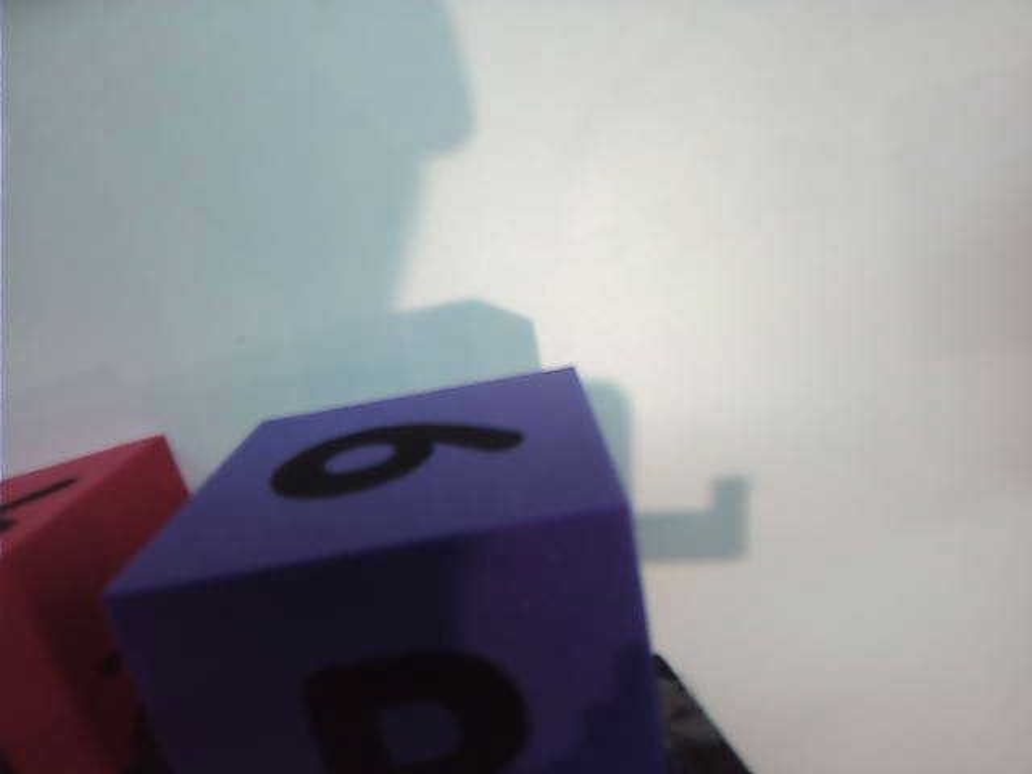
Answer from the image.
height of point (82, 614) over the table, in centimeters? 4.1
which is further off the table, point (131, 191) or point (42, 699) point (42, 699)
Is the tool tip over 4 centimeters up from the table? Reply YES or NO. YES
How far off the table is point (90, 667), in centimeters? 4.3
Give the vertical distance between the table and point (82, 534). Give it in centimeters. 3.3
